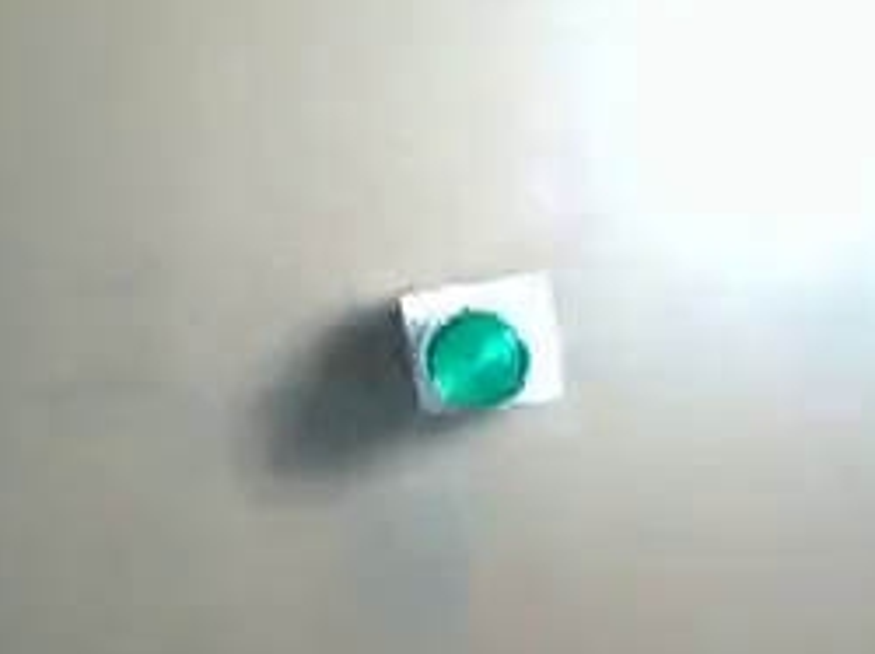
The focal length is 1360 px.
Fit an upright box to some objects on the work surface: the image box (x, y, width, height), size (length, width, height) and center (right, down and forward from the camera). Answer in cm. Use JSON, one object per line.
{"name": "white block with green button", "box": [399, 273, 165, 143], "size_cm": [3.7, 3.6, 7.7], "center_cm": [1.3, 0.6, 34.3]}

